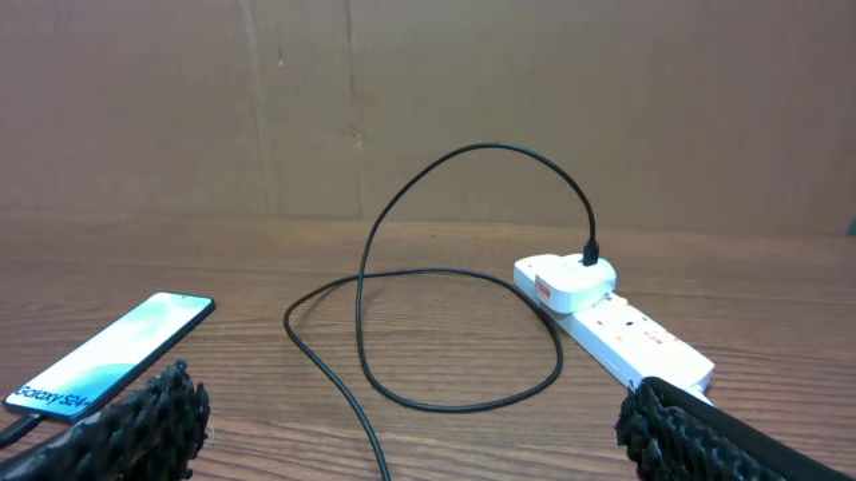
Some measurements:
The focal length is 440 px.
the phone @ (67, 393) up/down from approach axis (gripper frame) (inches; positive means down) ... 7
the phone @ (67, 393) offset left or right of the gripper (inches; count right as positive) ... -11
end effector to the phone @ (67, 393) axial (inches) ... 7
